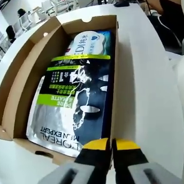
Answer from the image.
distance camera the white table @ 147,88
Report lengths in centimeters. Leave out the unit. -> 18.5
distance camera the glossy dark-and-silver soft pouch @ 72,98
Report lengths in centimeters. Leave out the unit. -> 14.4
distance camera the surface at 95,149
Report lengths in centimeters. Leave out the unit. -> 8.1
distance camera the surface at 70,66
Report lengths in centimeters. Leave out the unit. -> 16.8
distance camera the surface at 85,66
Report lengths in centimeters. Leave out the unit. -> 16.0
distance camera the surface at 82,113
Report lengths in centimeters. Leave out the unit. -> 13.1
